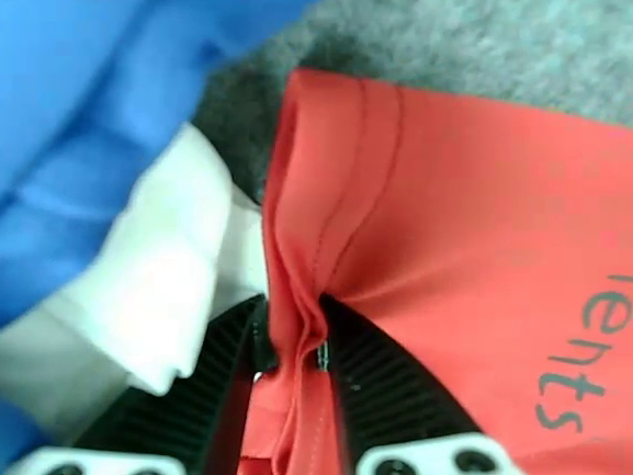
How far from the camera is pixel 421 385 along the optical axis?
9.6 cm

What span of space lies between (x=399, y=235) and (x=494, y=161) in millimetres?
30

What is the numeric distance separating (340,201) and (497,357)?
0.234 feet

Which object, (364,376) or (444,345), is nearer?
(364,376)

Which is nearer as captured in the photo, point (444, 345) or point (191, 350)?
point (191, 350)

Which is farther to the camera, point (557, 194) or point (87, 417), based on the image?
point (557, 194)

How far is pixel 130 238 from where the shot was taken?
95 mm

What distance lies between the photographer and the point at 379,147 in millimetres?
121

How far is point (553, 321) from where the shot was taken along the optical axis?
0.15m

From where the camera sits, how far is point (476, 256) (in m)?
0.14

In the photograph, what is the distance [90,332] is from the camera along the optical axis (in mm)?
93

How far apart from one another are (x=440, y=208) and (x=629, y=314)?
6.4 cm

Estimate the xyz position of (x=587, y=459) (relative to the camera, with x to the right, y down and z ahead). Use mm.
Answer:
(87, 71, 163)

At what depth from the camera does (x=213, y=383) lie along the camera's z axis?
97 mm

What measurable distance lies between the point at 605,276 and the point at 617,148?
3.7 centimetres

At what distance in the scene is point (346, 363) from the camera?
0.10 m

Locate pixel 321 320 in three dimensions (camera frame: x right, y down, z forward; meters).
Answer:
(0.001, 0.020, 0.122)

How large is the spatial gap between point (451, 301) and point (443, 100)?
0.188ft

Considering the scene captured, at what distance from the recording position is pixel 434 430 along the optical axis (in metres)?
0.09

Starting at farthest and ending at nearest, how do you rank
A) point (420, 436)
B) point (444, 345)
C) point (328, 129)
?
point (444, 345), point (328, 129), point (420, 436)

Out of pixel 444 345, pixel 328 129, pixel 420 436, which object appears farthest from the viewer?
pixel 444 345

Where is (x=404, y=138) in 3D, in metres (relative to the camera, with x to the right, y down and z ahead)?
(0.021, -0.024, 0.120)

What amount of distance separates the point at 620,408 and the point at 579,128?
9.1 centimetres
